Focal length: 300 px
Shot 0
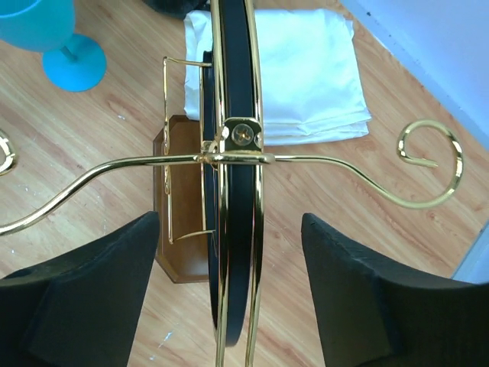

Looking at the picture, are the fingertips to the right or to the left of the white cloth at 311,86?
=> left
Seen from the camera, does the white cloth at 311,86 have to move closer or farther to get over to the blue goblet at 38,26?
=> closer
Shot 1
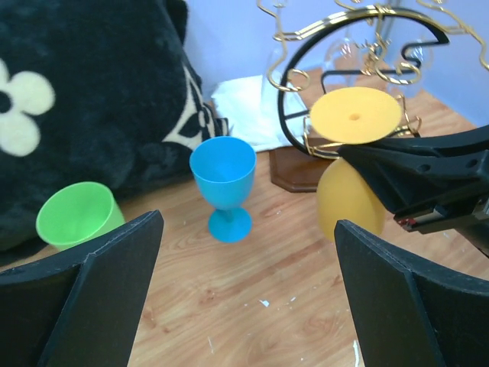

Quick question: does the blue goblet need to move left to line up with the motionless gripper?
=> no
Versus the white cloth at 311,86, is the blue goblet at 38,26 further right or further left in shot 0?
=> left
